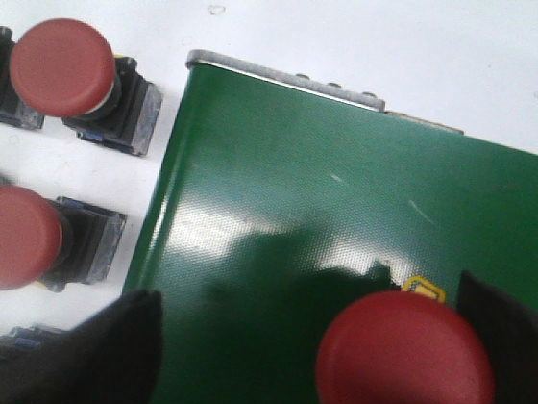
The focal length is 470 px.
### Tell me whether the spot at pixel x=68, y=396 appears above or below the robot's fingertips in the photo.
The spot at pixel x=68, y=396 appears below the robot's fingertips in the photo.

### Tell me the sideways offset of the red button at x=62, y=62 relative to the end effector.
My estimate is 9.0 cm left.

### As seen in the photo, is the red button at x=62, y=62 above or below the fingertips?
The red button at x=62, y=62 appears above the fingertips in the photo.

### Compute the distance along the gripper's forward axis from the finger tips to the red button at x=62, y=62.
9.2 cm or so.

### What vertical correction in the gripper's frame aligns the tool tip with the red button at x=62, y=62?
You'd move 6.1 cm up.

